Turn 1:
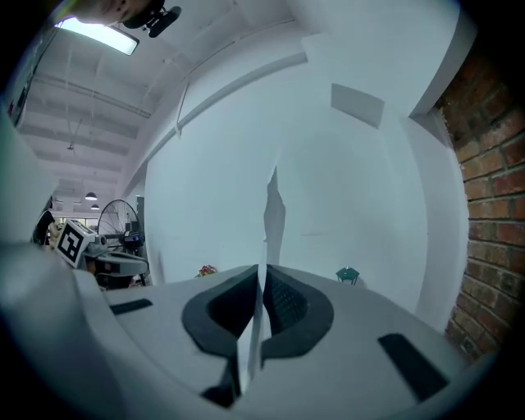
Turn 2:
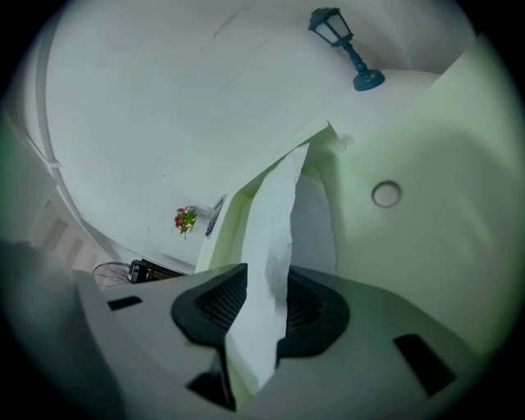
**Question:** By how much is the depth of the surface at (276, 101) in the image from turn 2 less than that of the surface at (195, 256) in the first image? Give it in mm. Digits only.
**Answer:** 555

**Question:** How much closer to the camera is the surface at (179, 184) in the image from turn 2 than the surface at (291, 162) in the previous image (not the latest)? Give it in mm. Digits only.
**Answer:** 127

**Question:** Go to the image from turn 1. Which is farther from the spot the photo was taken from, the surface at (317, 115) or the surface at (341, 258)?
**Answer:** surface at (317, 115)

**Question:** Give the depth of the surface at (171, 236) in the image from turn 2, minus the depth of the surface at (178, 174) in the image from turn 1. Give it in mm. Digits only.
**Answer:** -262

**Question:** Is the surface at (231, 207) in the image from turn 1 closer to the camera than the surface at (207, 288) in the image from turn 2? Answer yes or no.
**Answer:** no

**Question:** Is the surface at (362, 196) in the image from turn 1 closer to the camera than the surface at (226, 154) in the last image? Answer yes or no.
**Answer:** no

